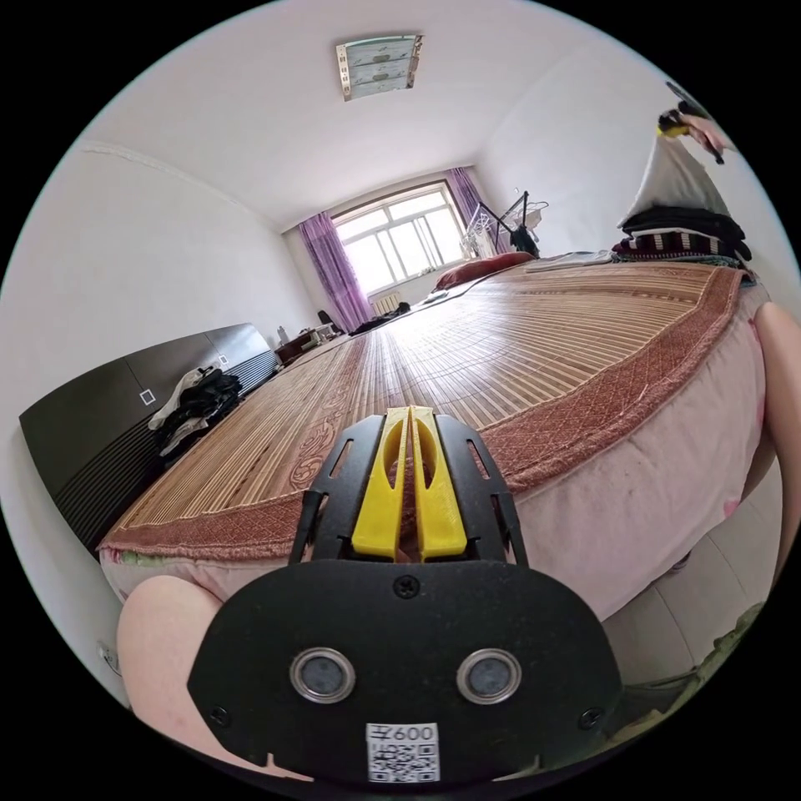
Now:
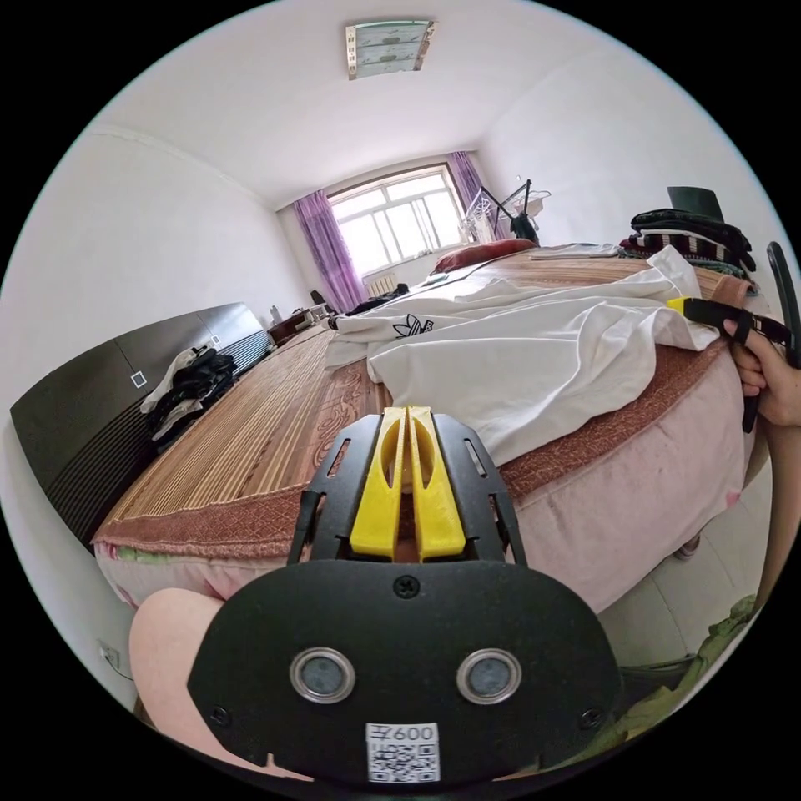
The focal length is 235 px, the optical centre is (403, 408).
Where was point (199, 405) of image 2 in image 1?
[205, 424]
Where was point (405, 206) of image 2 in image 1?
[407, 225]
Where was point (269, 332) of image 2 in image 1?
[277, 352]
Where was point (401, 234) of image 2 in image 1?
[405, 253]
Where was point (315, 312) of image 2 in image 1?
[322, 332]
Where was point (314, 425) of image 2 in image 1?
[299, 443]
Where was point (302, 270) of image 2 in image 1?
[309, 291]
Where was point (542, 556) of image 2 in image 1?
hidden
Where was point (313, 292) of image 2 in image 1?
[320, 312]
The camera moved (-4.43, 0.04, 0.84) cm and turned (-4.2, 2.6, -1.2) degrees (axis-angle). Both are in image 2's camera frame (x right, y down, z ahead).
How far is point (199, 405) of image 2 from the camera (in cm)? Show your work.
Same point in image 1: (205, 424)
Lens distortion: too large to triangulate
Depth ≈ 72.7 cm
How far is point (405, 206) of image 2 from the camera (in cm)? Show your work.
Same point in image 1: (407, 225)
Lens distortion: too large to triangulate
Depth ≈ 339.3 cm
